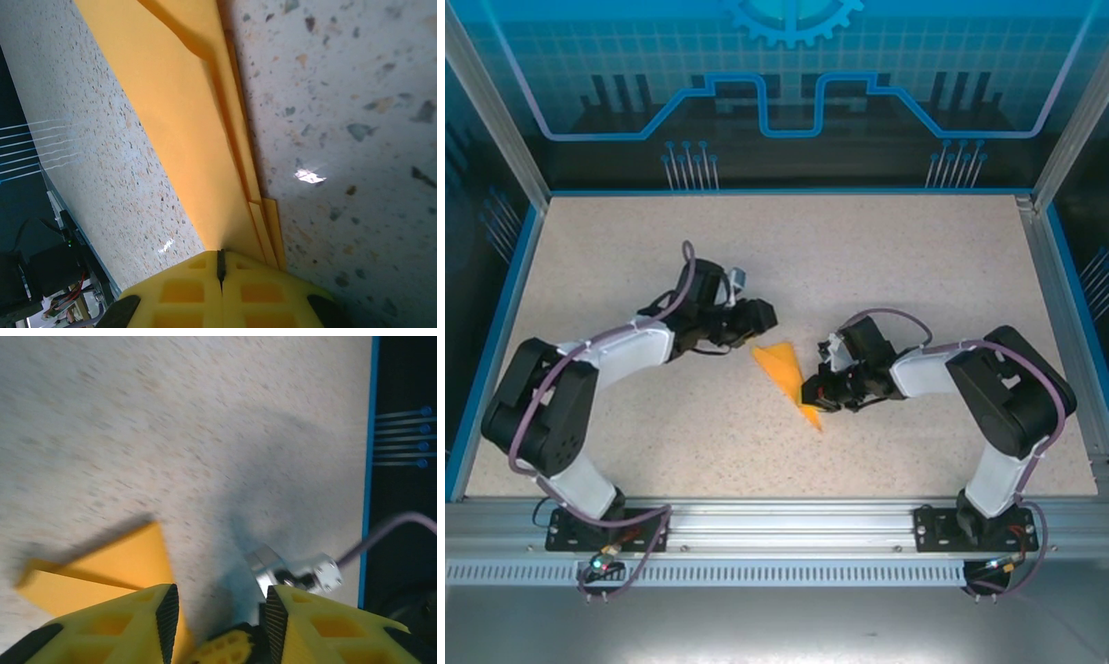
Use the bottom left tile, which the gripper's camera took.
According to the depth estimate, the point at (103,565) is 0.156 m from the camera.
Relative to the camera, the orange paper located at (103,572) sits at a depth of 0.157 m.
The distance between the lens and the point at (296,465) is 0.331 m.
